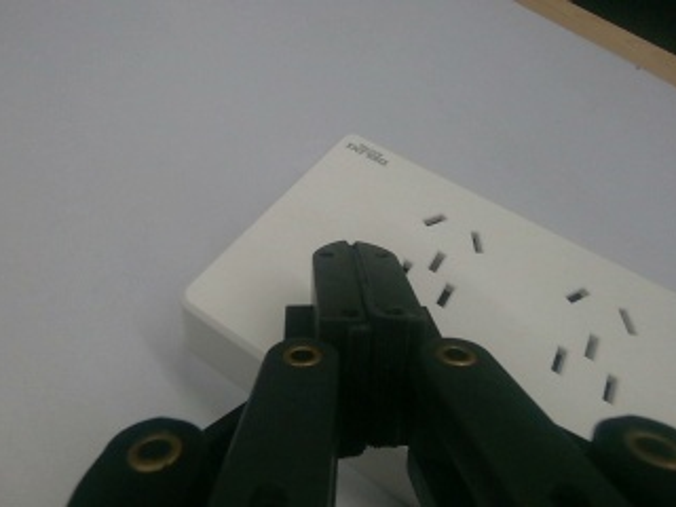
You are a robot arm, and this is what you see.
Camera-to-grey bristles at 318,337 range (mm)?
Can't see any grey bristles
How far is the point at 303,465 away from the point at 140,243 (mm)?
About 118 millimetres
Point to the power strip, then give the depth in mm.
527,317, 129 millimetres
